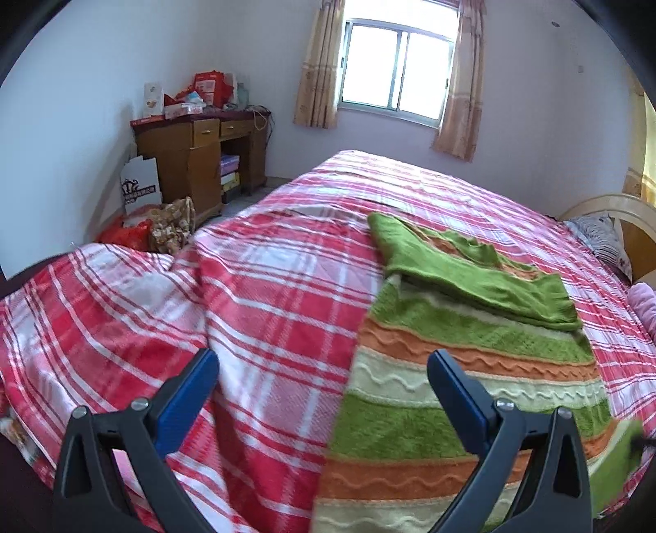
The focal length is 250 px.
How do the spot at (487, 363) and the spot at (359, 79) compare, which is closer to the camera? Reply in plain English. Pretty sure it's the spot at (487, 363).
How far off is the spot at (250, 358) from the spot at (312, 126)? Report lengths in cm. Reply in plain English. Approximately 207.9 cm.
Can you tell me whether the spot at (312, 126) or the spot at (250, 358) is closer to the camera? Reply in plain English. the spot at (250, 358)
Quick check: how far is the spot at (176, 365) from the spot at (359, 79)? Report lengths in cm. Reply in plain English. approx 234.1 cm
